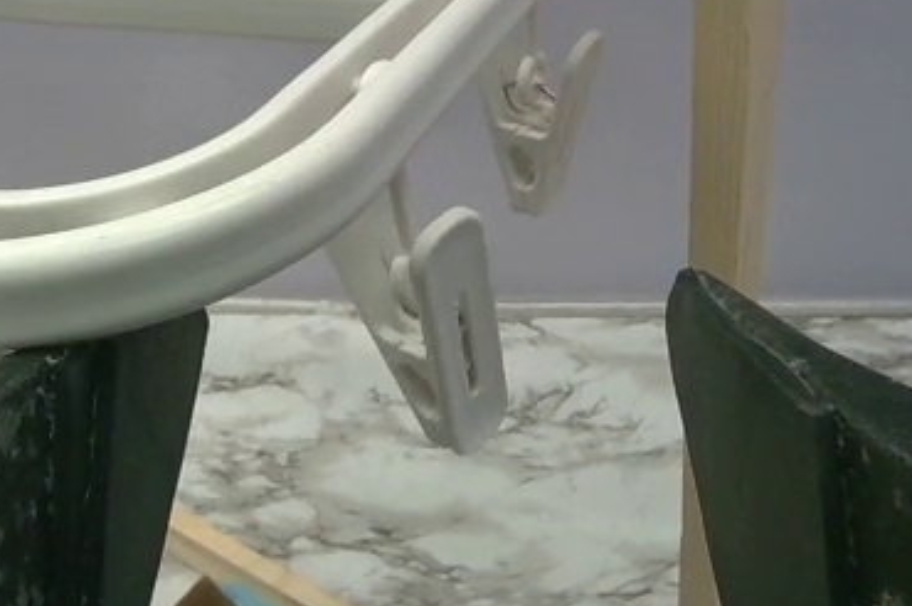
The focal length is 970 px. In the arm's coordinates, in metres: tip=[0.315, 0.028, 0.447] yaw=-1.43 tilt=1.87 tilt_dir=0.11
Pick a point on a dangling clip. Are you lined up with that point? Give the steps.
Dangling clip: pixel (459, 314)
Going straight down, the gripper lands at: (428, 296)
Gap right in the image ≈ 0.004 m
Gap up in the image ≈ 0.008 m
Image right, in the arm's axes = (cos(yaw), sin(yaw)) = (cos(-1.43), sin(-1.43)) = (0.140, -0.990)
Image up, in the arm's axes = (-sin(yaw), cos(yaw)) = (0.990, 0.140)
Move = gap right × image right + gap up × image up = 0.004 × (0.140, -0.990) + 0.008 × (0.990, 0.140) = (0.008, -0.003) m
Target = tip + move = (0.315, 0.028) + (0.008, -0.003) = (0.323, 0.025) m
Length of the move = √(0.008² + (-0.003)²) = 0.009 m
Lined up (within 0.02 m)? 0.009 < 0.02, so yes
